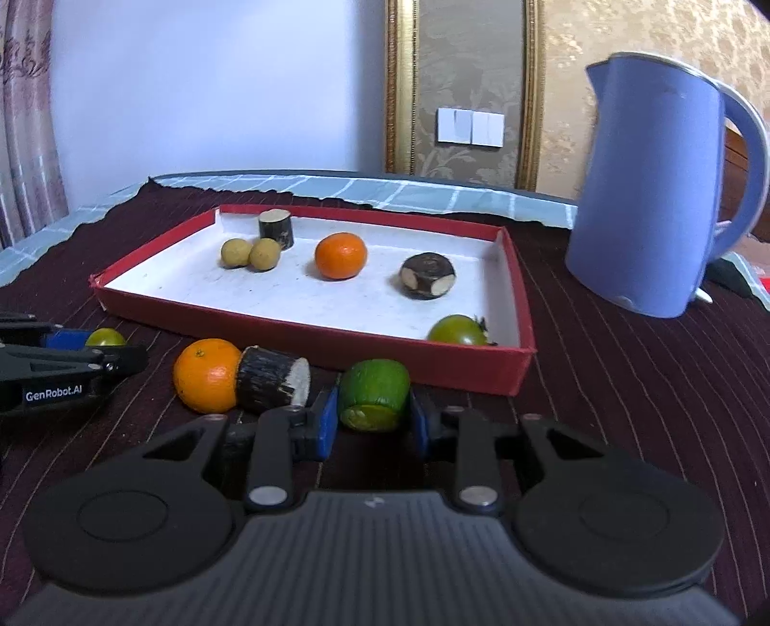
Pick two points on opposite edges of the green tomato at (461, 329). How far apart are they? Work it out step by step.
Physical span ~ 3.0 cm
Endpoints: (431, 327), (485, 331)
Span in the image = sqrt((485 - 431)**2 + (331 - 327)**2) = 54 px
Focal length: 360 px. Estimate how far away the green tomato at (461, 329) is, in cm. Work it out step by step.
Depth = focal length * physical span / span in the image = 360 * 3.0 / 54 = 20.0 cm
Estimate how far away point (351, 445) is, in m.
0.159
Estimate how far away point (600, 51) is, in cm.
68.9
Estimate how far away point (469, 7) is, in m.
0.646
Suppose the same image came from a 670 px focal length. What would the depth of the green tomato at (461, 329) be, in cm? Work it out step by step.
Depth = focal length * physical span / span in the image = 670 * 3.0 / 54 = 37.2 cm
